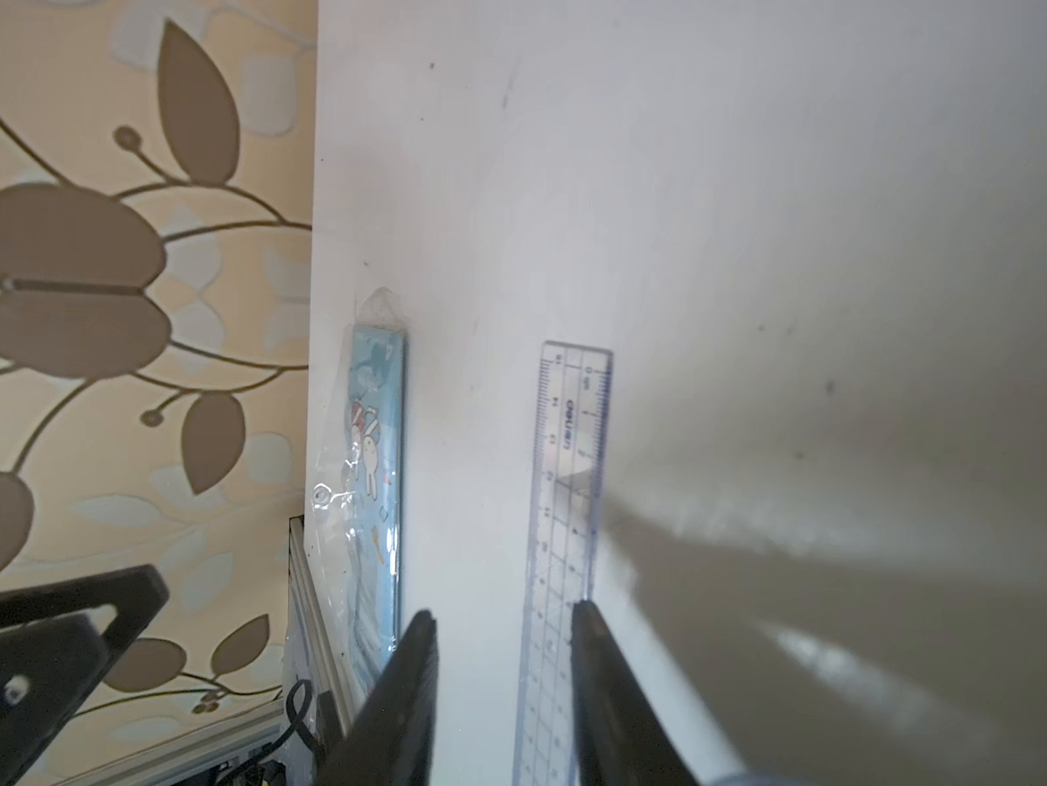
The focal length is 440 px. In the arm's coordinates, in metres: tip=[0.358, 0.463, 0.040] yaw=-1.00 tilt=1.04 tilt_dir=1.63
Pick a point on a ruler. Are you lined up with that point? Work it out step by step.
Ruler: pixel (568, 511)
Spot straight below the gripper: (596, 597)
Error right in the picture ~ -0.010 m
Error up in the picture ~ 0.017 m
Picture right, in the arm's axes = (cos(yaw), sin(yaw)) = (cos(-1.00), sin(-1.00)) = (0.540, -0.841)
Picture up, in the arm's axes = (-sin(yaw), cos(yaw)) = (0.841, 0.540)
Move = error right * picture right + error up * picture up = -0.010 * (0.540, -0.841) + 0.017 * (0.841, 0.540) = (0.009, 0.018) m
Target = tip + move = (0.358, 0.463) + (0.009, 0.018) = (0.367, 0.481) m
Length of the move = sqrt(0.009**2 + 0.018**2) = 0.02012 m
Lined up (within 0.02 m)? 0.02012 >= 0.02, so no
